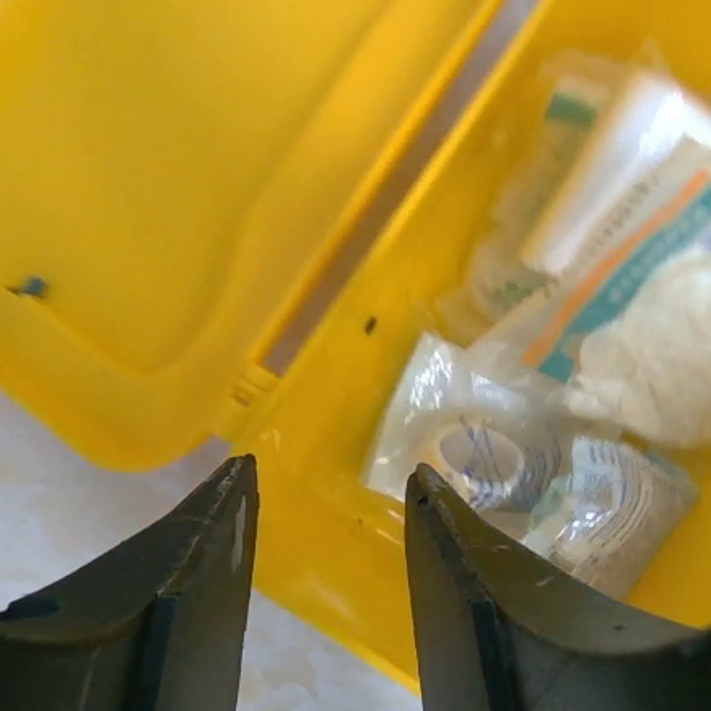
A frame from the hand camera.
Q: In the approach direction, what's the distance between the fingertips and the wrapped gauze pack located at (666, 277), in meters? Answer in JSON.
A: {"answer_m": 0.09}
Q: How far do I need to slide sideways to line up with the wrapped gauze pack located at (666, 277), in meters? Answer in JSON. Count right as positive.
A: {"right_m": 0.11}
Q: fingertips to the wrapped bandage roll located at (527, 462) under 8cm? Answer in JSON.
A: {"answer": false}
